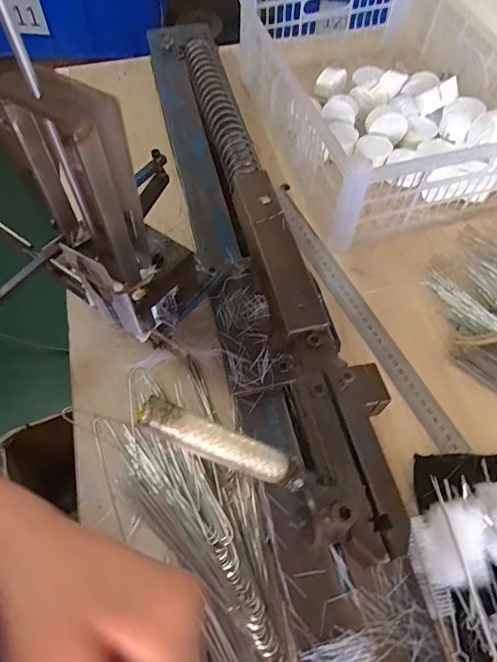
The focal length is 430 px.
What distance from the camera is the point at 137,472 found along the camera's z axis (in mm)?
385

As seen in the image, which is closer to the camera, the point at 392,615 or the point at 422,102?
the point at 392,615

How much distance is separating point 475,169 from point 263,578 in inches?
18.76

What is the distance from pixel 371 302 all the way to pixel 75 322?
33.1cm

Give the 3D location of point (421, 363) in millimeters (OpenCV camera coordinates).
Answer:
(180, 38, 455)

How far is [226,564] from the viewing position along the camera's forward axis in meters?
0.33

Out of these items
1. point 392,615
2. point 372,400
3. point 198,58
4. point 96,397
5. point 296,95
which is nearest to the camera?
point 372,400

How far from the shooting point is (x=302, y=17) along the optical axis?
2.251ft

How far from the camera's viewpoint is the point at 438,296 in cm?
49.7

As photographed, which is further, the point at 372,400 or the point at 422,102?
the point at 422,102

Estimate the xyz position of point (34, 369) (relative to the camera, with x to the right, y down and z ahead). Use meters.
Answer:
(-0.598, 0.117, 1.185)

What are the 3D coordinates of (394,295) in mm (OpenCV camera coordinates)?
(163, -35, 496)

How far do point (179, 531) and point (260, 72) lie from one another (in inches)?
25.66

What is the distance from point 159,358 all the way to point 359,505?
0.933ft

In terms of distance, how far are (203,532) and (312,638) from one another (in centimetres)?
11.4

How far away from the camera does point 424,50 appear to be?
0.69 m

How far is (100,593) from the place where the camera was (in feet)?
0.54

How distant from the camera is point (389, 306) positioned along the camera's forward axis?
489mm

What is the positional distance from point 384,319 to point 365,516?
295 millimetres

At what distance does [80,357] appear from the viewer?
0.46 meters

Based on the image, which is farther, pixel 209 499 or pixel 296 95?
pixel 296 95

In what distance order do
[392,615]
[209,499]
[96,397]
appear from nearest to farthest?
[392,615] < [209,499] < [96,397]

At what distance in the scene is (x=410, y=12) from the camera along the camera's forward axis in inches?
28.09
